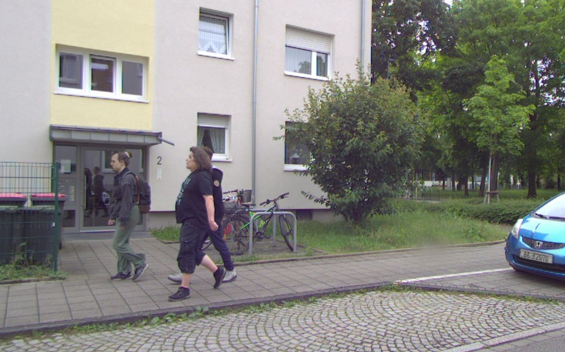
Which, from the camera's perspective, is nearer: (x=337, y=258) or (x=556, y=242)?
(x=556, y=242)

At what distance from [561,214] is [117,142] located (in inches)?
395

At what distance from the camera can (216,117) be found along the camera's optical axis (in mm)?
13318

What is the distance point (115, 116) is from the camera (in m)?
11.9

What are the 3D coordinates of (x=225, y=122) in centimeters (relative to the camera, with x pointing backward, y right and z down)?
(-1340, -160, -144)

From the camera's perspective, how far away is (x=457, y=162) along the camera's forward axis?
4298 cm

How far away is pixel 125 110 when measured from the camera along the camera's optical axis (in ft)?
39.4

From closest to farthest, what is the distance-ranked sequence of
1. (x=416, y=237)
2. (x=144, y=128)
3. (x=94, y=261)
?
(x=94, y=261) → (x=416, y=237) → (x=144, y=128)

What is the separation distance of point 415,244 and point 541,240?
10.2 feet

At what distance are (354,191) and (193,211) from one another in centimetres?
553

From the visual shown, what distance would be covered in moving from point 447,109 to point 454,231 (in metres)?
28.0

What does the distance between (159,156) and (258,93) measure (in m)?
3.35

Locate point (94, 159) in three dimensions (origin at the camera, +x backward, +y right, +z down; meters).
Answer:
(-13.74, -5.35, -0.46)

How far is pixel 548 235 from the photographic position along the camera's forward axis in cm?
687

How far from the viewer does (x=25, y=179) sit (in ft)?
36.1

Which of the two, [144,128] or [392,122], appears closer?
[392,122]

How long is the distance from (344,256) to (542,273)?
3.28 meters

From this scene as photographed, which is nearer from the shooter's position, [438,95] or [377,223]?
[377,223]

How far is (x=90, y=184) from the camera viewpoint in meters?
13.1

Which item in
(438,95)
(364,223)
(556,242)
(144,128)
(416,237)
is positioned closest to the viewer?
(556,242)

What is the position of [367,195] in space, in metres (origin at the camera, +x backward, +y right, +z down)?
(-11.45, 2.10, 0.47)

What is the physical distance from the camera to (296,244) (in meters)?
9.69

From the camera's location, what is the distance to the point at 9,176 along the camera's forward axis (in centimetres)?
1080
